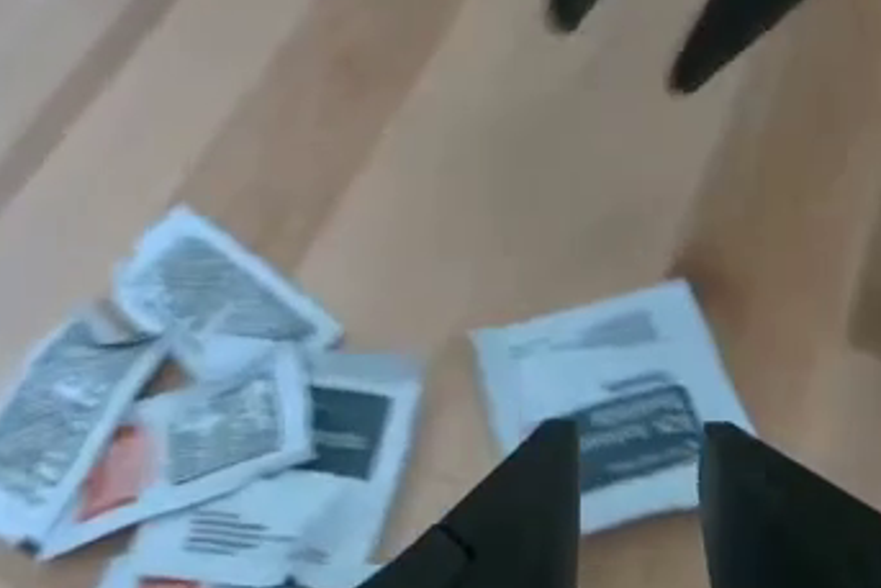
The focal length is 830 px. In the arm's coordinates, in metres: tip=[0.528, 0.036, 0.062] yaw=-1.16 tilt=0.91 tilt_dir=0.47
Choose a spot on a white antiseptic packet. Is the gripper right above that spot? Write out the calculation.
White antiseptic packet: pixel (607, 363)
Spot straight below the gripper: (636, 576)
Error right in the picture ≈ -0.005 m
Error up in the picture ≈ 0.046 m
Picture right, in the arm's axes = (cos(yaw), sin(yaw)) = (cos(-1.16), sin(-1.16)) = (0.399, -0.917)
Picture up, in the arm's axes = (-sin(yaw), cos(yaw)) = (0.917, 0.399)
Move = error right × picture right + error up × picture up = -0.005 × (0.399, -0.917) + 0.046 × (0.917, 0.399) = (0.040, 0.023) m
Goal = tip + move = (0.528, 0.036) + (0.040, 0.023) = (0.568, 0.059) m
Distance to move = √(0.040² + 0.023²) = 0.046 m
Lined up (within 0.02 m)? 0.046 ≥ 0.02, so no
